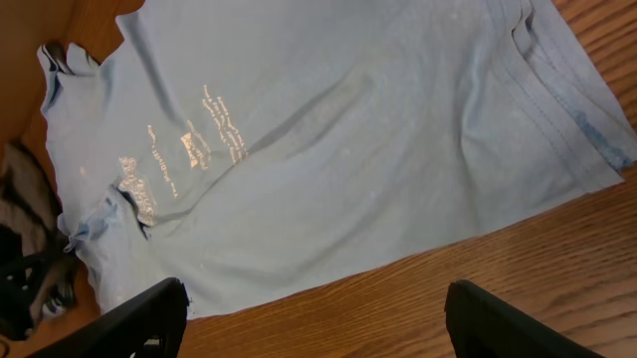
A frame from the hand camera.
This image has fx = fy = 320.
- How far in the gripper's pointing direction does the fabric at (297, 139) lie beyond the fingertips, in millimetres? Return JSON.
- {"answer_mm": 195}
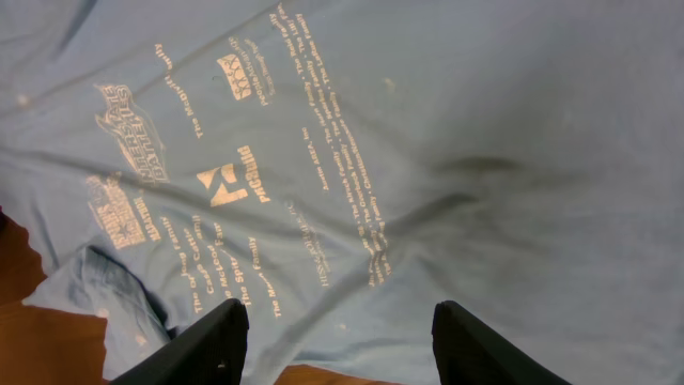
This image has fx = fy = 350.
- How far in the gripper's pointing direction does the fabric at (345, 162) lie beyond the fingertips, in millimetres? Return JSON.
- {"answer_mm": 195}
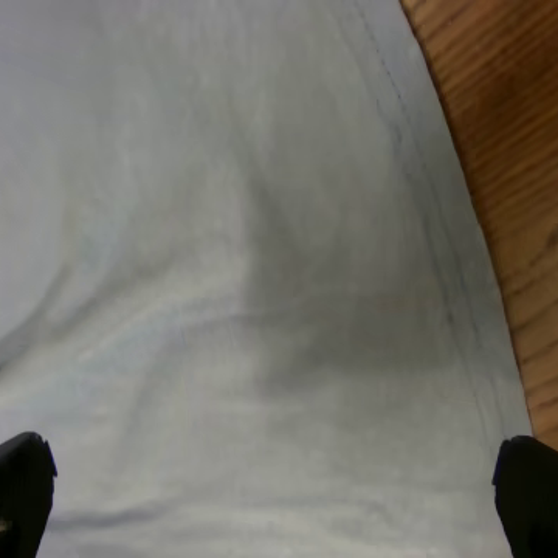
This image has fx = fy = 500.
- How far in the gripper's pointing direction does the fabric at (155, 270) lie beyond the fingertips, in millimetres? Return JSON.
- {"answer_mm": 100}
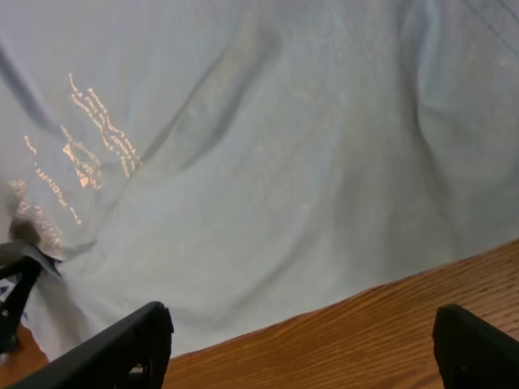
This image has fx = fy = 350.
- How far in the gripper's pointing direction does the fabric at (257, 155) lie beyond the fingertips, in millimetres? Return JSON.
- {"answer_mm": 111}
